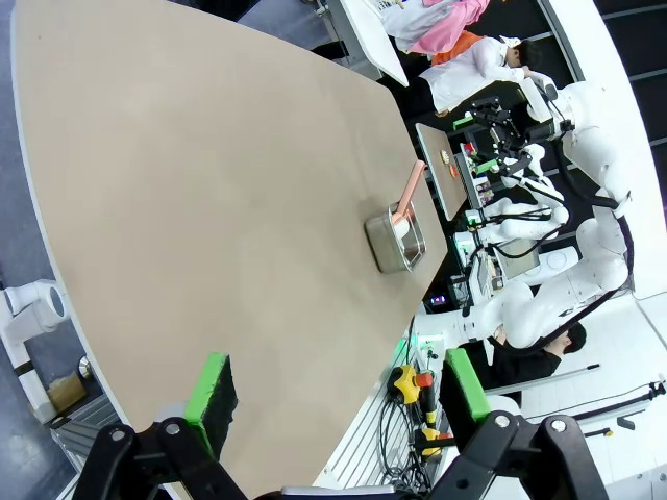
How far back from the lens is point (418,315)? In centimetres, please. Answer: 122.8 centimetres.
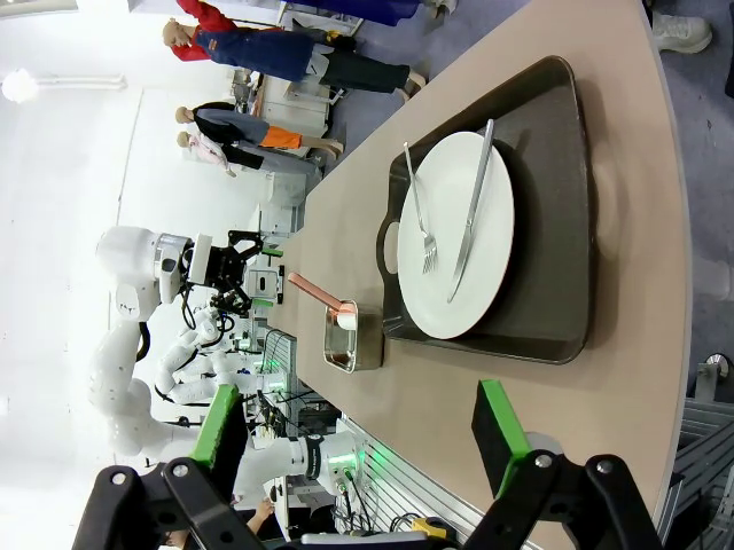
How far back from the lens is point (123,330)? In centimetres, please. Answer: 68.8 centimetres.
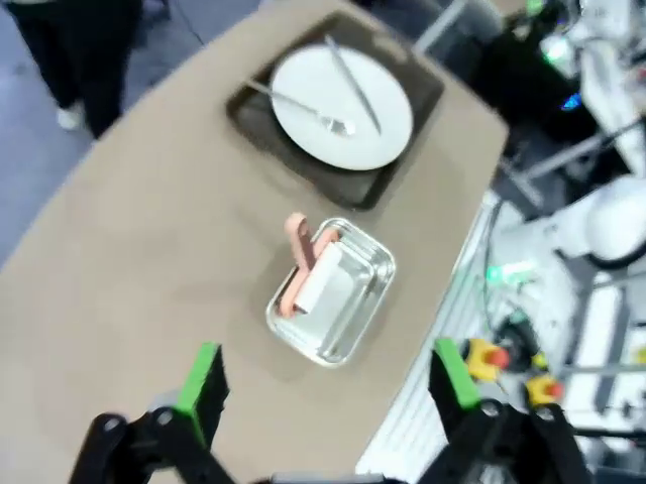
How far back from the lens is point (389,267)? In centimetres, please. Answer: 52.1 centimetres.
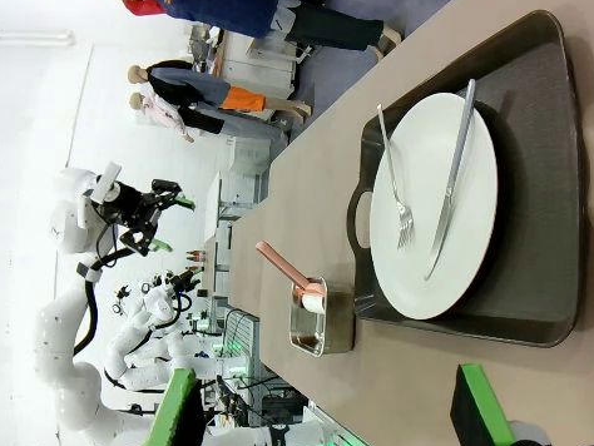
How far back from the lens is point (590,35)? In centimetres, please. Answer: 30.7 centimetres.
